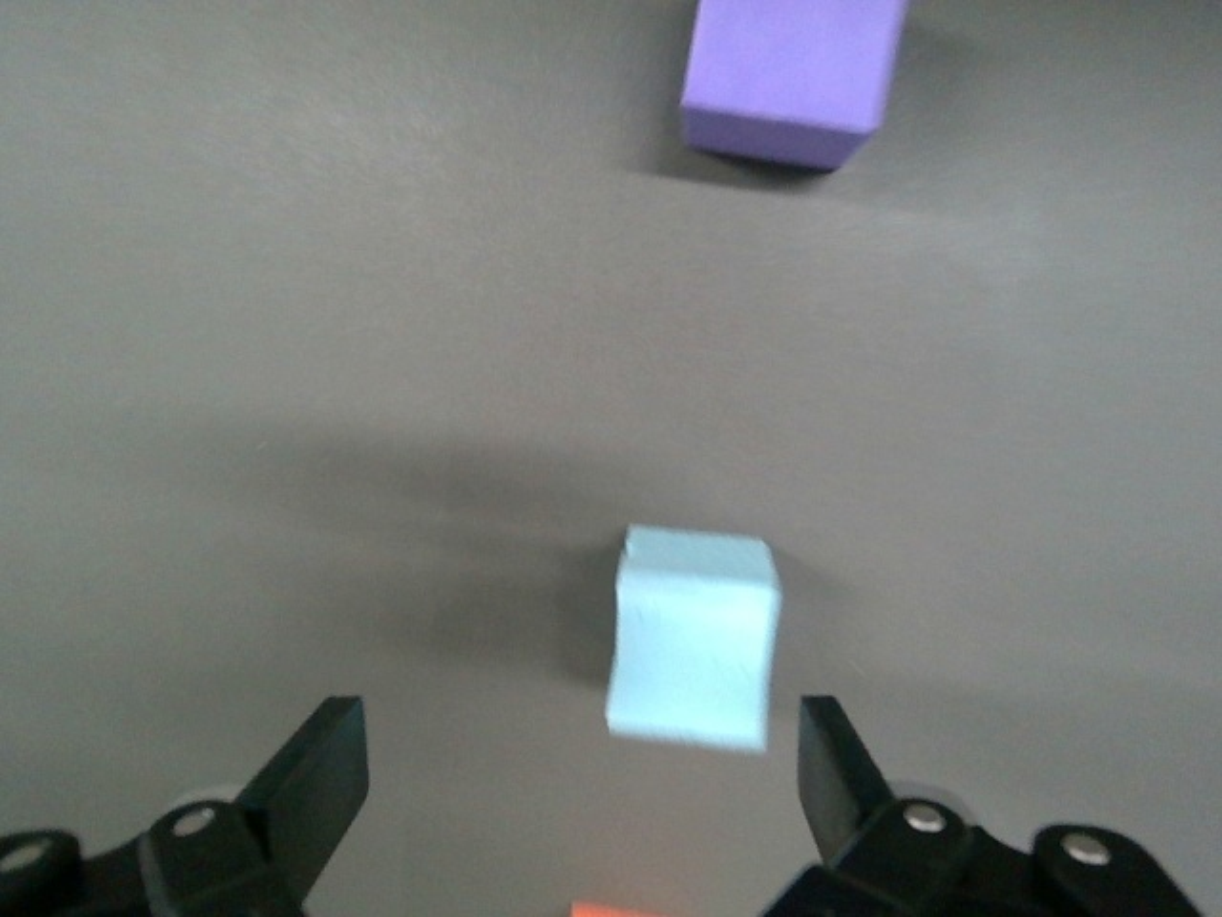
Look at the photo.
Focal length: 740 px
Question: Depth reading at the blue block @ (694, 635)? Give it in inches.
Answer: 10.2 inches

Question: How long does the blue block @ (694, 635) measure from end to end? Give it in inches.
Answer: 3.3 inches

Question: Edge to edge, how wide is the blue block @ (694, 635)? Give it in inches.
Answer: 2.2 inches

